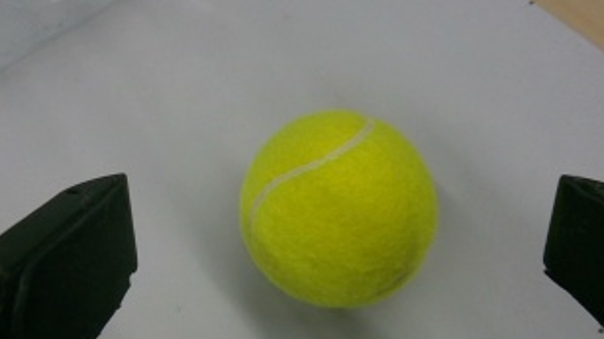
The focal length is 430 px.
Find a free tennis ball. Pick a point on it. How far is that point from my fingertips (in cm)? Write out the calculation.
Where the fingertips would meet: at (336, 187), depth ~ 11.2 cm
Free tennis ball: at (340, 208), depth ~ 11.6 cm
Forward = object depth - fingertip depth = 11.6 - 11.2 = 0.4 cm
Right of the fingertips ~ 0.1 cm
Down from the fingertips ~ 0.6 cm
Distance = sqrt(forward**2 + right**2 + down**2) = sqrt(0.4**2 + 0.1**2 + 0.6**2) = 0.7 cm
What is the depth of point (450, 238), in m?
0.18
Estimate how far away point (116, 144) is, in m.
0.19
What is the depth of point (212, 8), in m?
0.22
